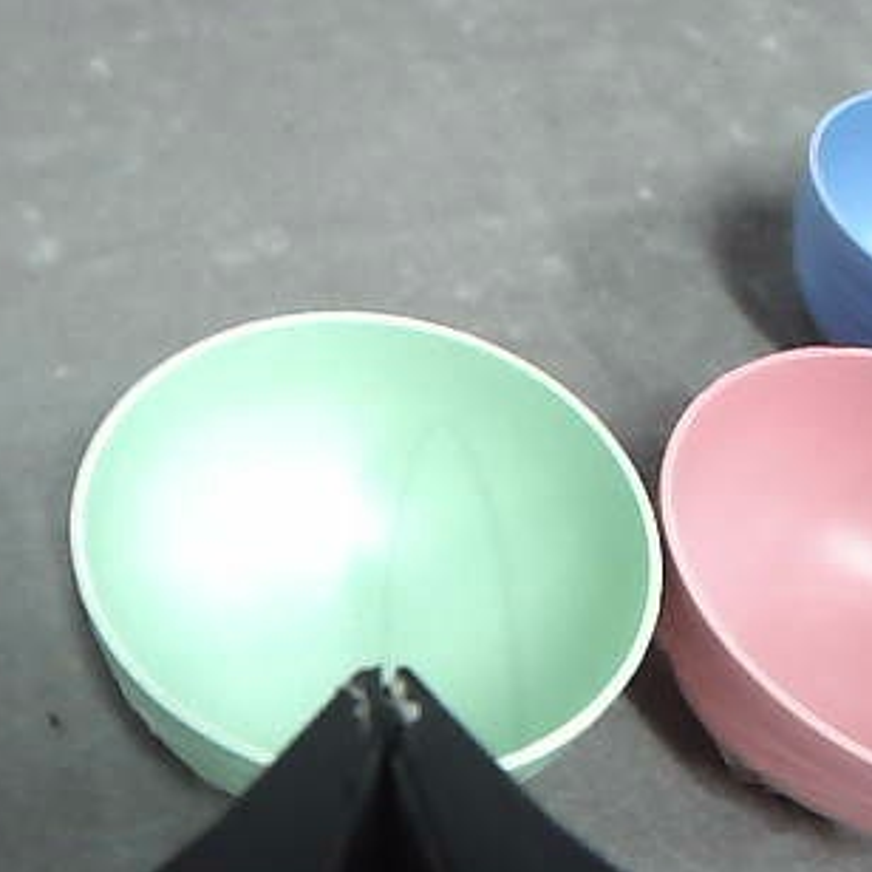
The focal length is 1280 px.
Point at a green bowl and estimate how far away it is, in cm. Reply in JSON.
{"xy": [327, 494], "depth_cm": 40.1}
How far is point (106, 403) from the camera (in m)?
0.45
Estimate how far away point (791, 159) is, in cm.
59.8
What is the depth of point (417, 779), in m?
0.10
